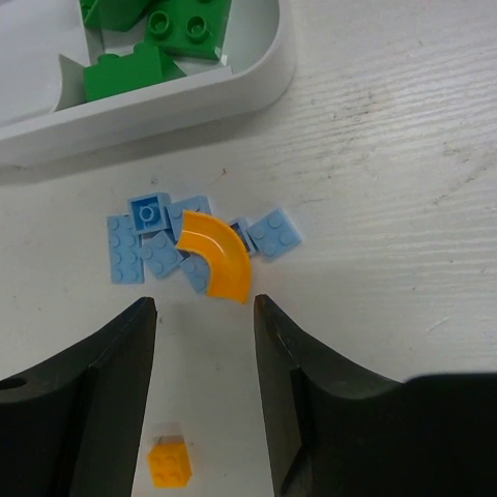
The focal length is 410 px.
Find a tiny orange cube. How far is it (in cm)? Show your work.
Pixel: (169, 463)
Opposite edges: (150, 469), (188, 462)
Span in pixels = sqrt((188 - 150)**2 + (469 - 462)**2) = 39 px
Real span ~ 1.8 cm
Depth = focal length * real span / span in pixels = 410 * 1.8 / 39 = 18.9 cm
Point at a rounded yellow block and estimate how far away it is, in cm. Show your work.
Pixel: (208, 237)
Opposite edges: (186, 210), (246, 300)
Span in pixels = sqrt((246 - 186)**2 + (300 - 210)**2) = 108 px
Real span ~ 4.2 cm
Depth = focal length * real span / span in pixels = 410 * 4.2 / 108 = 15.9 cm
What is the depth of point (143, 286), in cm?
19.1
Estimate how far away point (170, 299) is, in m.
0.188
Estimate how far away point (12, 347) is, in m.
0.214
